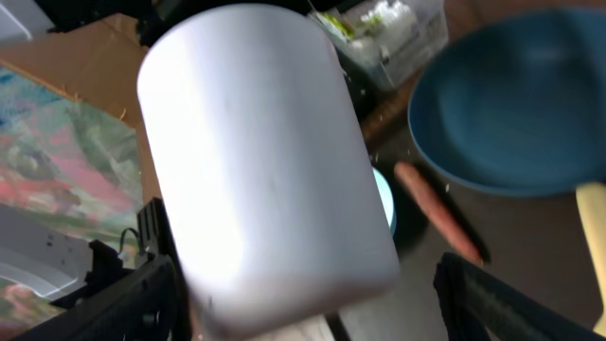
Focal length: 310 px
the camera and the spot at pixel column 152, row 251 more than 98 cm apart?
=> No.
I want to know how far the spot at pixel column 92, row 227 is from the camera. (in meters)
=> ~1.185 m.
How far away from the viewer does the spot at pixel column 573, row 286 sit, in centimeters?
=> ~25.0 cm.
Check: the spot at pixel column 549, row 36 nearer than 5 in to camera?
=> No.
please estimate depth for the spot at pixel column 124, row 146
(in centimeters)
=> ~101.7 cm.
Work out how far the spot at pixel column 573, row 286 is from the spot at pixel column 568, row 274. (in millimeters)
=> ~10 mm.
